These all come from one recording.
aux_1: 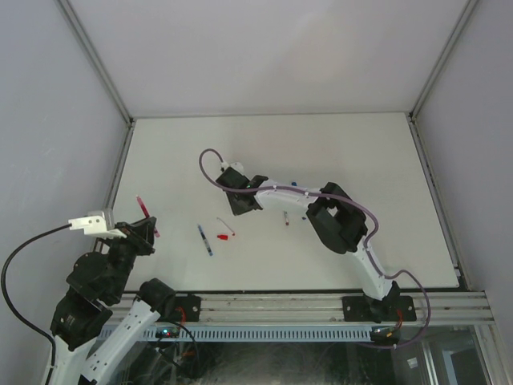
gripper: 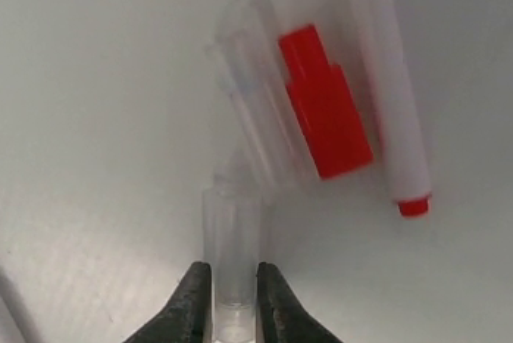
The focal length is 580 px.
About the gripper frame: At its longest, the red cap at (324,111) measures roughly 3.5 cm.
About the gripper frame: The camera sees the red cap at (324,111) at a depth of 13.2 cm.
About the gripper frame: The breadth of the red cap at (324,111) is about 1.4 cm.
